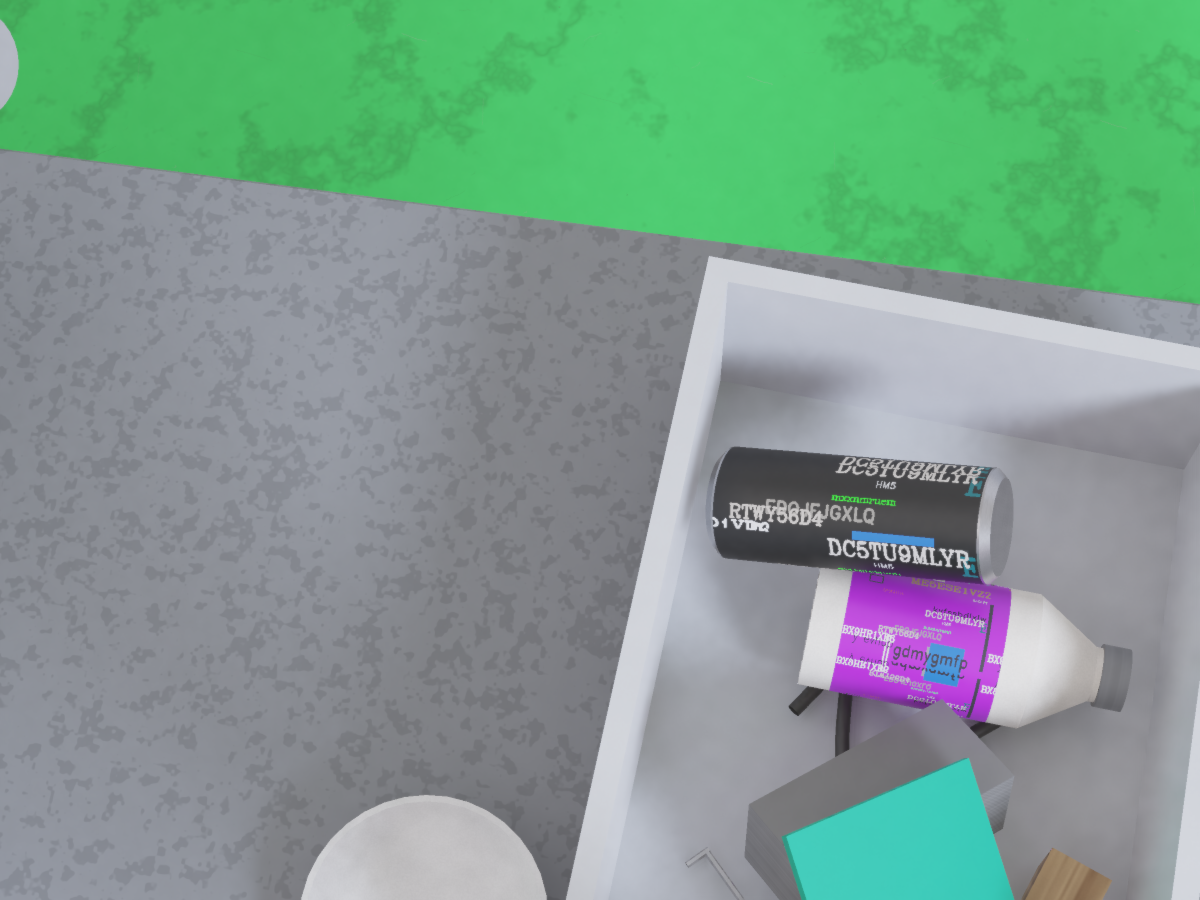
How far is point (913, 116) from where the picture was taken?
2160mm

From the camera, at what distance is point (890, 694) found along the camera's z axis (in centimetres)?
109.8

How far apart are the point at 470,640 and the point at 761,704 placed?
0.480 feet

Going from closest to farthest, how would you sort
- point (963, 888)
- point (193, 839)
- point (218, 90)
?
point (963, 888), point (193, 839), point (218, 90)

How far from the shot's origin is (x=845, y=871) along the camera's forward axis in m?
1.010

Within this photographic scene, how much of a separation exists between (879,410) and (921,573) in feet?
0.510

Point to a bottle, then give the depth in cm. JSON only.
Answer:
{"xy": [956, 649], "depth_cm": 108.1}

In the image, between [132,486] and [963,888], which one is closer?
[963,888]

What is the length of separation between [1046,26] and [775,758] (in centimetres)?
123.6

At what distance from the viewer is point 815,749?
113.4 centimetres

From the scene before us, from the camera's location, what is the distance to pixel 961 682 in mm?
1084

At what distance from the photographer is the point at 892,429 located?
1.194m

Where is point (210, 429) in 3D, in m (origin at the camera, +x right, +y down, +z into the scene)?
(-0.199, -0.010, 1.204)

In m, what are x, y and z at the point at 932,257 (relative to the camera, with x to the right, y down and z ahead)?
(0.298, -0.172, 2.107)

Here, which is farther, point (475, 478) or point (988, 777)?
point (475, 478)

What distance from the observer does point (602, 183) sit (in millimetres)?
2140

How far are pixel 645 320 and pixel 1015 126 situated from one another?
1.024 metres

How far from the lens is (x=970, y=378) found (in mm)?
1138
